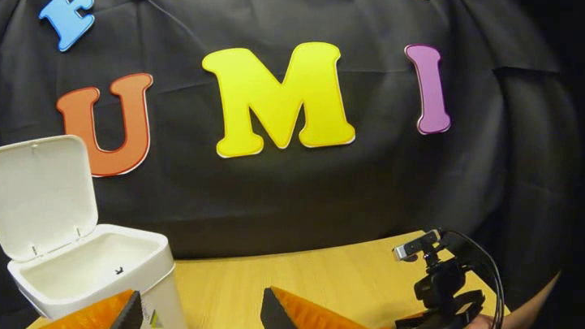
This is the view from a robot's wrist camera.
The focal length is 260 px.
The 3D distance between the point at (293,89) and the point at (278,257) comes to 51.5 cm.
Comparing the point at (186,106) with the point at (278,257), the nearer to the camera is the point at (186,106).
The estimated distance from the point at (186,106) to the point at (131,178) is 26.7 cm.
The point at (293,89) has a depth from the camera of 62.9 cm.
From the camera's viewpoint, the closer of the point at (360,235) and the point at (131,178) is the point at (131,178).
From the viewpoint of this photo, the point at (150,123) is 58.0 cm away.
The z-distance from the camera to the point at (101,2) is 50.3 cm.
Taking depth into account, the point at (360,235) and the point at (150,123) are 69.1 cm apart.
